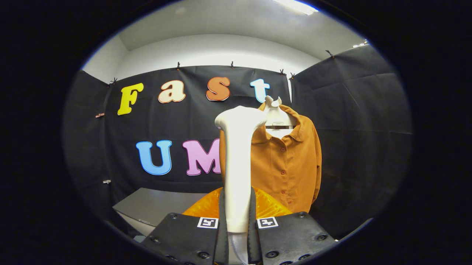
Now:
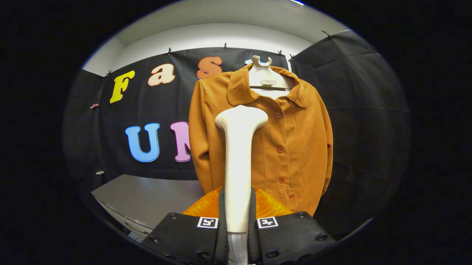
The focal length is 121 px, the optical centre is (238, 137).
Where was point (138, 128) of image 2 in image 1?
[149, 143]
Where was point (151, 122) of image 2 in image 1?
[163, 139]
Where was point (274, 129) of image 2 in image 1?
[279, 159]
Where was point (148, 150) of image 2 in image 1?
[160, 164]
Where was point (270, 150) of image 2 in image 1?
[275, 173]
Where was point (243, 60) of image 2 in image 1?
[249, 81]
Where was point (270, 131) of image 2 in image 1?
[276, 160]
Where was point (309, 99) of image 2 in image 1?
[306, 133]
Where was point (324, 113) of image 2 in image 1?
[316, 143]
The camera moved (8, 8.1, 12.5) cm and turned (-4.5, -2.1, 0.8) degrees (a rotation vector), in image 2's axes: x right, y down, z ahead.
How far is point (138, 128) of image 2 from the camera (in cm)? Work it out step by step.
Same point in image 1: (149, 143)
Lens distortion: too large to triangulate
Estimated depth ~ 66.4 cm
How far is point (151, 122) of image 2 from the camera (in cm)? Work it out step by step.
Same point in image 1: (163, 139)
Lens distortion: too large to triangulate
Estimated depth ~ 69.8 cm
